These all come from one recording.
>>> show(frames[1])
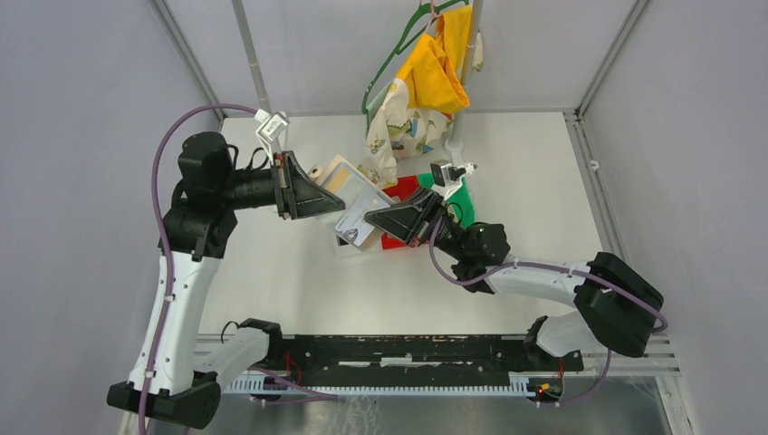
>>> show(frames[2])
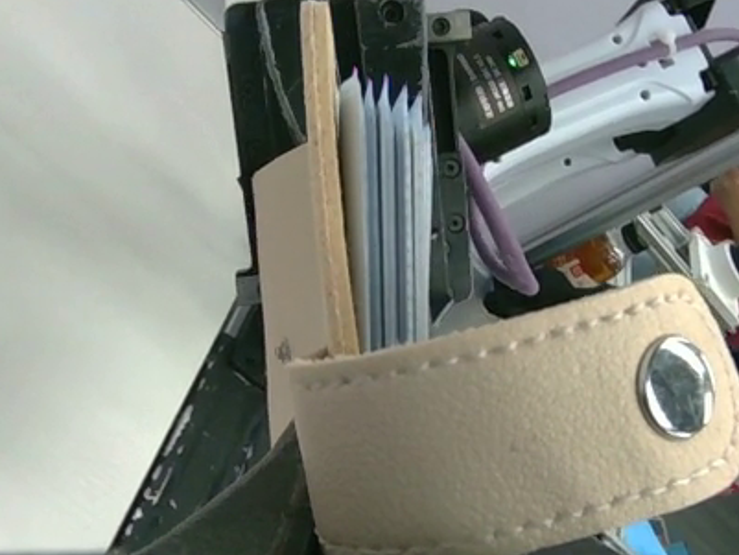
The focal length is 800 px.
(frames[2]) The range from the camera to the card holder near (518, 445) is seven centimetres.
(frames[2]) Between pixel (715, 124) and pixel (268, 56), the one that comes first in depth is pixel (268, 56).
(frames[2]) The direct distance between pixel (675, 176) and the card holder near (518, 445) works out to eighty-eight centimetres.
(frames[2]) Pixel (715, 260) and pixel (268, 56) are one hundred forty-seven centimetres apart.
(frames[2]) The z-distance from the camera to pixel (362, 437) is eight centimetres.
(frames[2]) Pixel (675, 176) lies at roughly eighty-eight centimetres from the camera.
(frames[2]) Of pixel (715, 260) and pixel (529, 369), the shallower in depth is pixel (529, 369).
